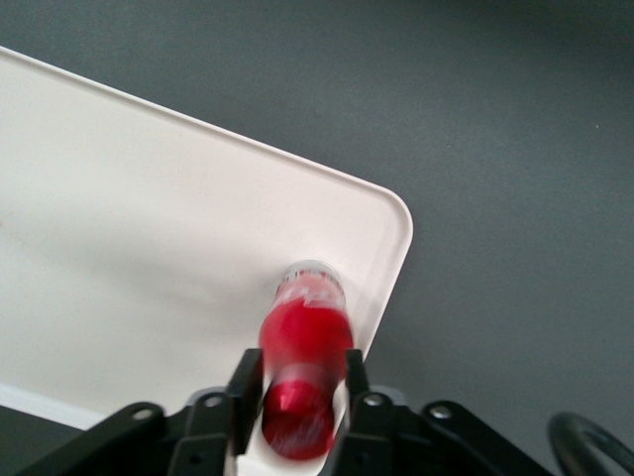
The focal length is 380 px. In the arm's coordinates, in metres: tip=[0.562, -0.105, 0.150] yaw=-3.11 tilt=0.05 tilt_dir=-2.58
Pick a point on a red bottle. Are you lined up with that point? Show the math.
Red bottle: pixel (305, 353)
Spot straight below the gripper: (297, 369)
Error right in the picture ~ 0.003 m
Error up in the picture ~ 0.008 m
Picture right, in the arm's axes = (cos(yaw), sin(yaw)) = (cos(-3.11), sin(-3.11)) = (-1.000, -0.032)
Picture up, in the arm's axes = (-sin(yaw), cos(yaw)) = (0.032, -1.000)
Move = error right * picture right + error up * picture up = 0.003 * (-1.000, -0.032) + 0.008 * (0.032, -1.000) = (-0.003, -0.008) m
Target = tip + move = (0.562, -0.105) + (-0.003, -0.008) = (0.559, -0.113) m
Distance to move = sqrt((-0.003)**2 + (-0.008)**2) = 0.009 m
Lined up (within 0.02 m)? 0.009 < 0.02, so yes
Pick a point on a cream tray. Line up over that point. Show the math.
Cream tray: pixel (149, 219)
Spot straight below the gripper: (297, 369)
Error right in the picture ~ -0.118 m
Error up in the picture ~ 0.055 m
Picture right, in the arm's axes = (cos(yaw), sin(yaw)) = (cos(-3.11), sin(-3.11)) = (-1.000, -0.032)
Picture up, in the arm's axes = (-sin(yaw), cos(yaw)) = (0.032, -1.000)
Move = error right * picture right + error up * picture up = -0.118 * (-1.000, -0.032) + 0.055 * (0.032, -1.000) = (0.120, -0.051) m
Target = tip + move = (0.562, -0.105) + (0.120, -0.051) = (0.682, -0.156) m
Distance to move = sqrt(0.120**2 + (-0.051)**2) = 0.130 m
Lined up before the move (within 0.02 m)? 0.130 >= 0.02, so no
